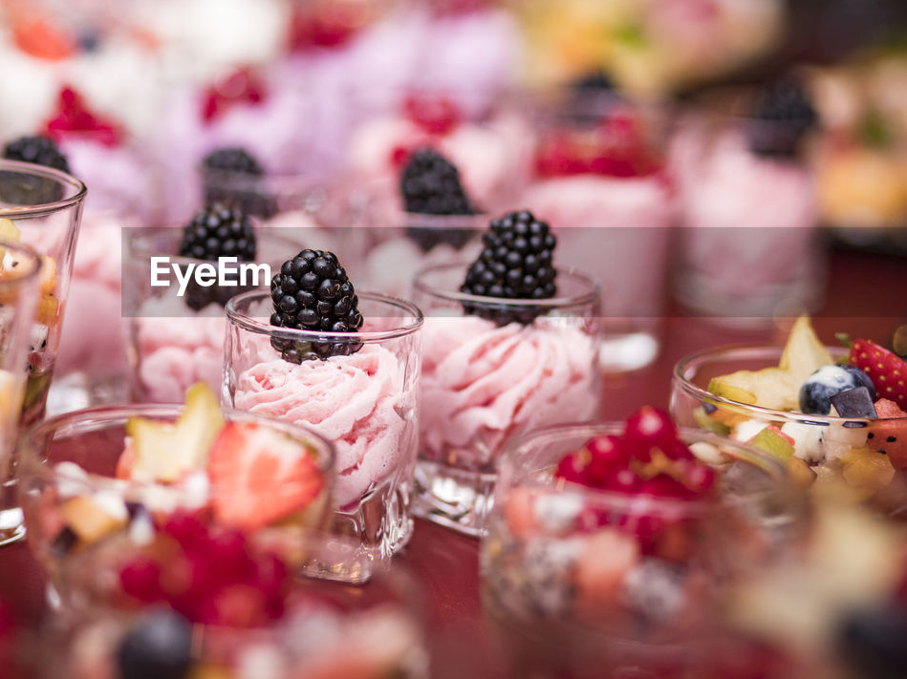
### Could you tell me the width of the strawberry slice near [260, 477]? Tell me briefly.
Best guess: 2.3 cm.

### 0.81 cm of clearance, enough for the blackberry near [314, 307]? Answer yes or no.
No

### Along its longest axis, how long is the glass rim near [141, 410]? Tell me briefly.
About 6.5 cm, I think.

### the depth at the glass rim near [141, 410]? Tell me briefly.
Roughly 39.6 cm.

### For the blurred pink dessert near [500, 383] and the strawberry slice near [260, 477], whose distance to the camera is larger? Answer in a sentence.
It would be the blurred pink dessert.

